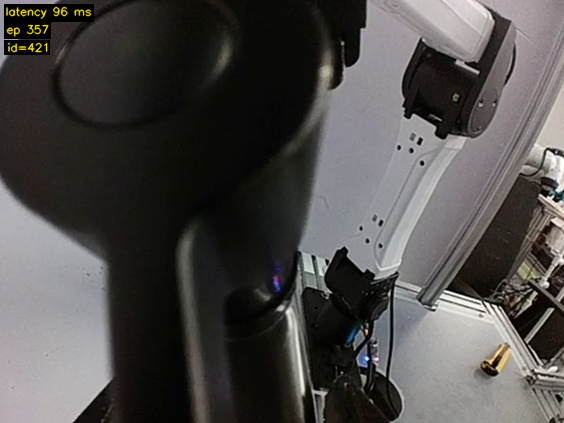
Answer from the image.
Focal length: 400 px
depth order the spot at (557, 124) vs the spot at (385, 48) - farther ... spot at (557, 124)
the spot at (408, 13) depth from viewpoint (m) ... 0.268
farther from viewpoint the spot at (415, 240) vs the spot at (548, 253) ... spot at (548, 253)
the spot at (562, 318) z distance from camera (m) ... 1.667
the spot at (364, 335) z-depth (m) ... 0.579
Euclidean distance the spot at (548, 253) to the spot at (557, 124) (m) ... 2.044
